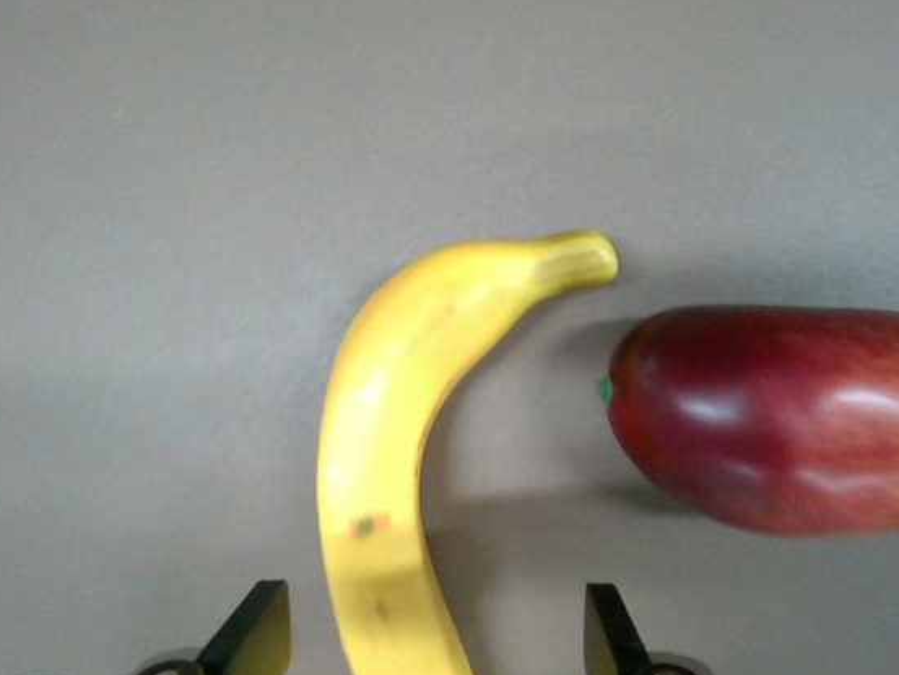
To get my fingers lined up with the banana seen at <381, 513>, which way and how far do I move sideways? 0.018 meters to the left
Forward distance along the tool axis, fingertips to the banana seen at <381, 513>? 0.026 meters
In the eye-in-hand camera, how far vertically is the banana seen at <381, 513> from the gripper's approach line? 0.023 meters up
